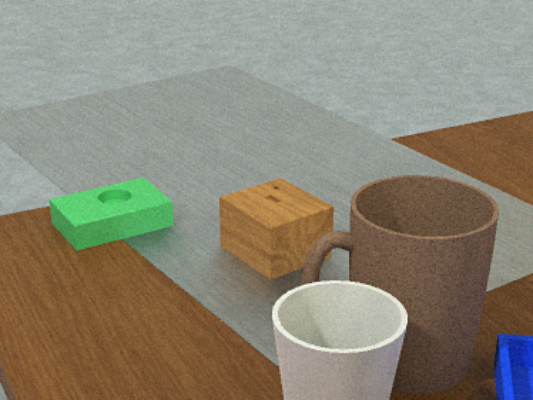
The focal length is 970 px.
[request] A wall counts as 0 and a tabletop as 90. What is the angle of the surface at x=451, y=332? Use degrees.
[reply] ~4°
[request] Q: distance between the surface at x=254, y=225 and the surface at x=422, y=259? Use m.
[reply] ~0.19 m
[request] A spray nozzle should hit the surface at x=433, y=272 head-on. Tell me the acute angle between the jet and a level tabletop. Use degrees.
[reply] ~1°
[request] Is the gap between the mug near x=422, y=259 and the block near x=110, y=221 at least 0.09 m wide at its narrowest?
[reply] yes
